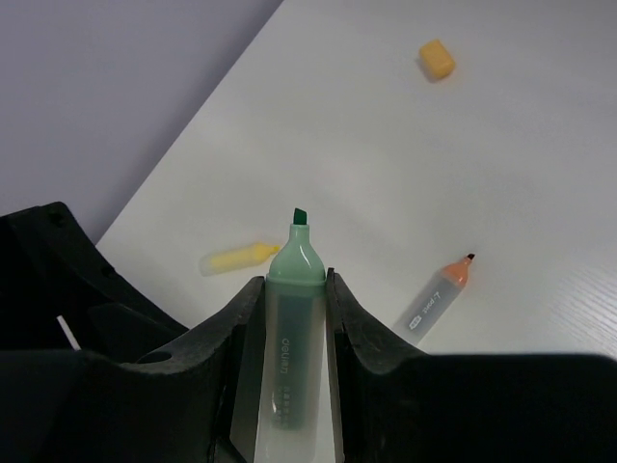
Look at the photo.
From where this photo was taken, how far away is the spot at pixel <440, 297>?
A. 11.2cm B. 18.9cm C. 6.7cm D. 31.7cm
D
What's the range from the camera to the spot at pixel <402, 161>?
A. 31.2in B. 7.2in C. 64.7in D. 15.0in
D
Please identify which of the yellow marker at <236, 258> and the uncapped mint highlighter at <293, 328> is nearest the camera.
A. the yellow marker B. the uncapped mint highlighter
B
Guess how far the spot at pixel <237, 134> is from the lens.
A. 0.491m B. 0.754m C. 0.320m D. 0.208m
A
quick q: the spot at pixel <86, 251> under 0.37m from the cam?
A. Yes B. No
A
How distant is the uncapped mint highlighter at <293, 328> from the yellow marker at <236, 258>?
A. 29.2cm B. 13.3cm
A
